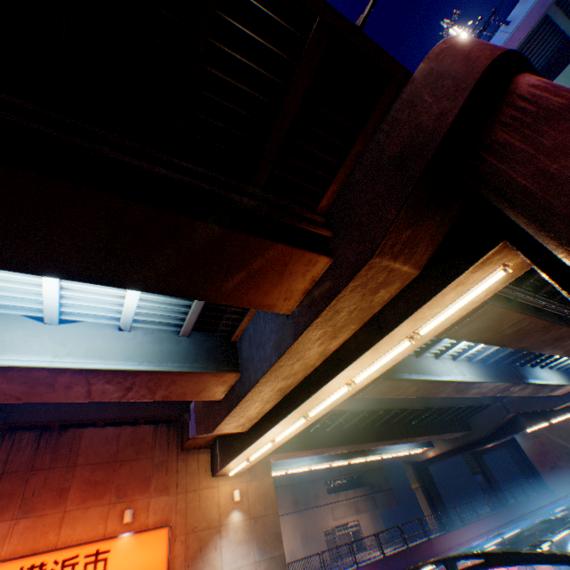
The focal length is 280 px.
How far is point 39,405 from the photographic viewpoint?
1260 cm

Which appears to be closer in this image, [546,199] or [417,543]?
[546,199]

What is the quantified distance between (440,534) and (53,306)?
99.0 ft

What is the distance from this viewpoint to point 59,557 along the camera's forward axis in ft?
32.6

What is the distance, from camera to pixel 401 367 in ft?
46.3

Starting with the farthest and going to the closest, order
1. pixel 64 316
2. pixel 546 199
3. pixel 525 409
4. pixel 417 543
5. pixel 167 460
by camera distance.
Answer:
pixel 525 409
pixel 417 543
pixel 167 460
pixel 64 316
pixel 546 199

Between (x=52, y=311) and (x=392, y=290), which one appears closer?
(x=392, y=290)

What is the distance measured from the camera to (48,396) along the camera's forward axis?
812 centimetres

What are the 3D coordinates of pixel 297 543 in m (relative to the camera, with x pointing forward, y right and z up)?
(35.16, 1.59, -31.92)

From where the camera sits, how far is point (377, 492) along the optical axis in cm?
4466

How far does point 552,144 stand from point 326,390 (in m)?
7.13

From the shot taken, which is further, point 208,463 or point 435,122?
point 208,463

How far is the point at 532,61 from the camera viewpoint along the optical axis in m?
20.5

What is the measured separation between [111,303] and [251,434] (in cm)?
712

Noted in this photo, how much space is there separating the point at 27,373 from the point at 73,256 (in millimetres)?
4452

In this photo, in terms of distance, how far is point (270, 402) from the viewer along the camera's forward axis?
981cm

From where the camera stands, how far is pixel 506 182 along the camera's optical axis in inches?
161

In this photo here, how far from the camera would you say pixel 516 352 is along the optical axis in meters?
18.8

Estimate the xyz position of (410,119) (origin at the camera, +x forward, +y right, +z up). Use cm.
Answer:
(514, 226, 298)

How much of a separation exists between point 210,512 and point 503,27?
3515 cm

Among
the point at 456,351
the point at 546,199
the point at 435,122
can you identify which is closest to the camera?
the point at 546,199

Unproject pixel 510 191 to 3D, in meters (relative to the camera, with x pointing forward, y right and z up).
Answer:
(4.02, 3.18, 1.31)

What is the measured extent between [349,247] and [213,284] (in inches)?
119
